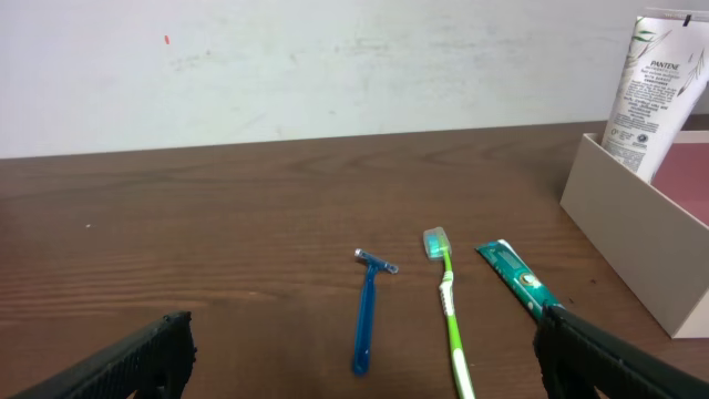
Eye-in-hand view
Query: Camera's-eye view: which sideways move, left or right, would carry the gripper clear of the toothbrush at (437,244)?
Result: left
Query: Which is horizontally closer to the image's right edge, the blue razor at (378,265) or the teal toothpaste tube at (533,294)?
Result: the teal toothpaste tube
Query: From the camera's view, would pushing the teal toothpaste tube at (533,294) on its left side make it slide toward the blue razor at (378,265)?
Result: no
